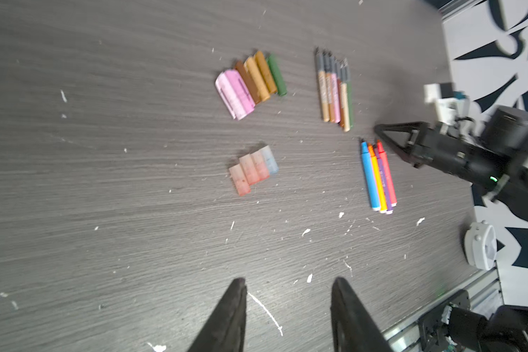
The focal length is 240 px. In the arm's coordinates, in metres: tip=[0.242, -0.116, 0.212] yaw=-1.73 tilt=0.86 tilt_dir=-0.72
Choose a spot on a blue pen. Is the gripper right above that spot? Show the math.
Blue pen: pixel (371, 183)
Going straight down, the gripper lands at: (188, 246)
Error right in the image ≈ 0.304 m
Error up in the image ≈ 0.084 m
Image right, in the arm's axes = (cos(yaw), sin(yaw)) = (cos(-1.73), sin(-1.73)) = (-0.159, -0.987)
Image up, in the arm's axes = (-sin(yaw), cos(yaw)) = (0.987, -0.159)
Move = error right × image right + error up × image up = 0.304 × (-0.159, -0.987) + 0.084 × (0.987, -0.159) = (0.035, -0.313) m
Goal = tip + move = (0.242, -0.116) + (0.035, -0.313) = (0.277, -0.429) m
Length of the move = √(0.035² + (-0.313)²) = 0.315 m
Lined up (within 0.02 m)? 0.315 ≥ 0.02, so no
